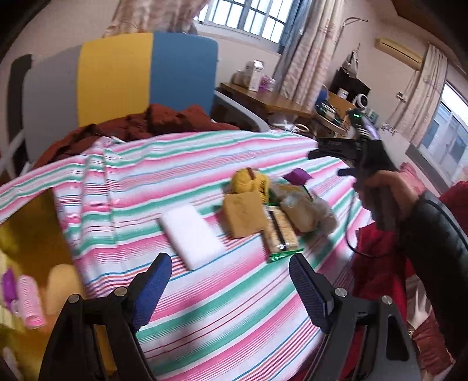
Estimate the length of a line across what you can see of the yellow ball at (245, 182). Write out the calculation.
True span ≈ 7.2 cm
Opposite edges: (231, 178), (268, 189)
Span in pixels = sqrt((268 - 231)^2 + (189 - 178)^2) = 39 px
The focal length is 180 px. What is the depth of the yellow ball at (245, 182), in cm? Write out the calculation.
Distance = focal length * true span / span in pixels = 180 * 7.2 / 39 = 33.2 cm
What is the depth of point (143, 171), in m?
0.327
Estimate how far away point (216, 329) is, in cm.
17.3
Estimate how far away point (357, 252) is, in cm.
30.4
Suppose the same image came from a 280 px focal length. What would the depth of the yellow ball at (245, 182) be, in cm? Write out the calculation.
Distance = focal length * true span / span in pixels = 280 * 7.2 / 39 = 51.7 cm
